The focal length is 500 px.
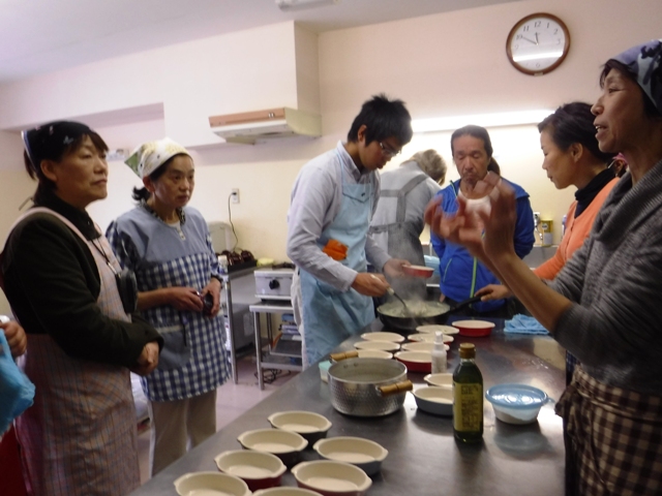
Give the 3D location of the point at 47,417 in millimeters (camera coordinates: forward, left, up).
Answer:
(1355, 776, -465)

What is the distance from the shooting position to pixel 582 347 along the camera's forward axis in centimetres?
89

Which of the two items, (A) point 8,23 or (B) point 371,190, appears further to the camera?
(A) point 8,23

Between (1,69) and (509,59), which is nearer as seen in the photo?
(509,59)

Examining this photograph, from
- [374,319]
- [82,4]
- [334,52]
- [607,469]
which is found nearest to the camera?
[607,469]

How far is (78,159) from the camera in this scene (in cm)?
145

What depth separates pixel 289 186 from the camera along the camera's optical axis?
4.14 m

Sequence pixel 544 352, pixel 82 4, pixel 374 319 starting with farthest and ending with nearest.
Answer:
pixel 82 4, pixel 374 319, pixel 544 352

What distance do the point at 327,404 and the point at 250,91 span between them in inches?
122

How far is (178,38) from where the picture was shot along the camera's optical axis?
3.97 metres

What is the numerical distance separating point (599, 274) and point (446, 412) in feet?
1.62

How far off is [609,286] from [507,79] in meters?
2.97

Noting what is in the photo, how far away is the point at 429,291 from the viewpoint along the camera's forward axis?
273 cm

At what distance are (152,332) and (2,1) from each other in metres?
2.73

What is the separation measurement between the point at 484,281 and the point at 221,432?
147 cm

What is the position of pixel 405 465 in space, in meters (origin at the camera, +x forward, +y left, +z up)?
(1.01, -0.15, -0.44)

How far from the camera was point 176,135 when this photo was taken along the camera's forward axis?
418cm

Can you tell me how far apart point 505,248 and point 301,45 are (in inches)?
129

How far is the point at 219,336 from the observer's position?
195 cm

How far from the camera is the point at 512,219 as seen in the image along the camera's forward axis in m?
0.90

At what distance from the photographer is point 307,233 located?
74.0 inches

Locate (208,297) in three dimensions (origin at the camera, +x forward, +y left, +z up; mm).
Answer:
(1880, 465, -186)

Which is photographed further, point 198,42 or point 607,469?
point 198,42
